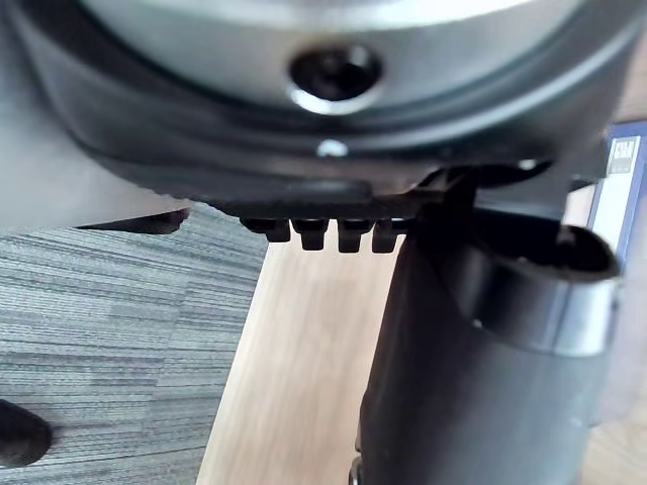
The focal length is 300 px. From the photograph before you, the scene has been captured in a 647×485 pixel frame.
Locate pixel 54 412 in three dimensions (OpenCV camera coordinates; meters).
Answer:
(-0.403, 0.218, 0.426)

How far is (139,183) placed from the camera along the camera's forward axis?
5.7cm

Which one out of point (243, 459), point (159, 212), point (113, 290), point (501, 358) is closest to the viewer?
point (501, 358)

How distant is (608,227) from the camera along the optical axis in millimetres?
291

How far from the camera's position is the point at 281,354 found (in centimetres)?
56.5

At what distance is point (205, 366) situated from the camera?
0.552 m

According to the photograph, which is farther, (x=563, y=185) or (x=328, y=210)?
(x=328, y=210)

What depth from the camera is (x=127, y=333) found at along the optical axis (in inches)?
18.50

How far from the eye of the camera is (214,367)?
0.562 metres

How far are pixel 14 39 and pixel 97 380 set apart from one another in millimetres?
563

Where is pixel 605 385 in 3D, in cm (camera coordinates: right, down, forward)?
(28.7, 13.5, 32.3)

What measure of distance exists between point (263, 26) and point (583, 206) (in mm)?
353

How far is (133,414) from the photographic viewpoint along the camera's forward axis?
490mm

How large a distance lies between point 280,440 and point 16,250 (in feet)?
1.667

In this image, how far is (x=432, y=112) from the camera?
46 mm

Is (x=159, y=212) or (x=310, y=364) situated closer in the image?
(x=159, y=212)

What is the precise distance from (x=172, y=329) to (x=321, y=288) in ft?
0.868
